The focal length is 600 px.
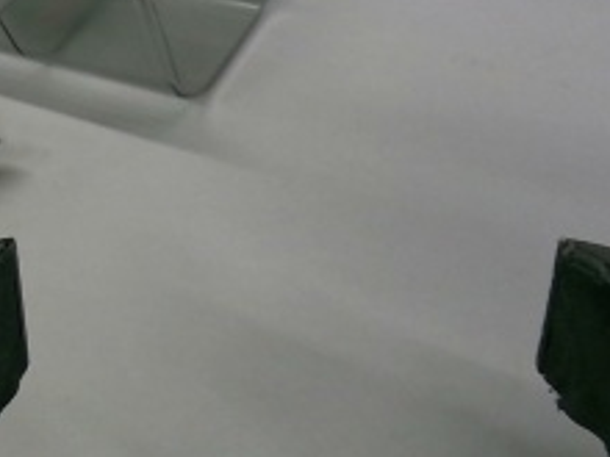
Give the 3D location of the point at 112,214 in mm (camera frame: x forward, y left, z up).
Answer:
(156, 52, 4)

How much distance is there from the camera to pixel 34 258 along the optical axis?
0.493 ft

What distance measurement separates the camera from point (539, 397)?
0.123 m

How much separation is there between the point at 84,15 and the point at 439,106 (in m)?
0.098

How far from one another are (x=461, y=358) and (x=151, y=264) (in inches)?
2.92

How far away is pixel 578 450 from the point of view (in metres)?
0.118

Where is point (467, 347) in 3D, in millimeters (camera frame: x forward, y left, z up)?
(130, -33, -25)

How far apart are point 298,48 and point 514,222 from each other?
0.084m

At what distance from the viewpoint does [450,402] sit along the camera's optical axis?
0.406ft

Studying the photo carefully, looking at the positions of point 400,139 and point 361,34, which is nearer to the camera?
point 400,139

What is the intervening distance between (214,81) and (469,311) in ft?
0.328

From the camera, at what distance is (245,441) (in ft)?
0.399

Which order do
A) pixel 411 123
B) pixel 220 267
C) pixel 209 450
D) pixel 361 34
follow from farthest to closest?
pixel 361 34, pixel 411 123, pixel 220 267, pixel 209 450

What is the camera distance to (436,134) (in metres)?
0.162

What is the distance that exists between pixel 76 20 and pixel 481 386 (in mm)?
135

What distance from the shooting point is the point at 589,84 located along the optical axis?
0.168 metres

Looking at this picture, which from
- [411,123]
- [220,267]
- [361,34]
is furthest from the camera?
[361,34]

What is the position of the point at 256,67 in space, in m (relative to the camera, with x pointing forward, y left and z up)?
(0.183, 0.015, 0.049)

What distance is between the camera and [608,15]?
0.182 meters

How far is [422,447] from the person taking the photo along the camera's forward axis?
11.9 centimetres

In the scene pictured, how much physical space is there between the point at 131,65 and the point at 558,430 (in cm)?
13.8

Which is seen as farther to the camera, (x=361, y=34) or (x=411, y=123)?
(x=361, y=34)
